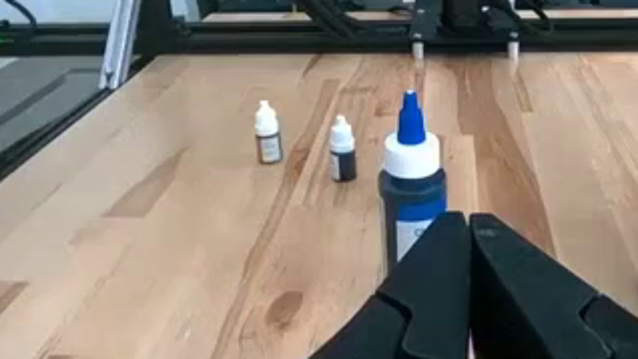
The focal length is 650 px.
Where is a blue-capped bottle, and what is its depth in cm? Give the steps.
Pixel: (410, 183)
Edge pixels: (379, 182), (445, 176)
Span in pixels = √((445 − 379)² + (182 − 176)²) = 66 px
Real span ≈ 3.2 cm
Distance from the camera = focal length × real span / span in pixels = 650 × 3.2 / 66 = 31.5 cm
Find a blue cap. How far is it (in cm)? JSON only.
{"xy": [410, 135], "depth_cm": 31.3}
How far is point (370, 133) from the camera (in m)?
0.56
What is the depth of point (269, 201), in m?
0.46
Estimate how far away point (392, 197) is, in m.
0.32
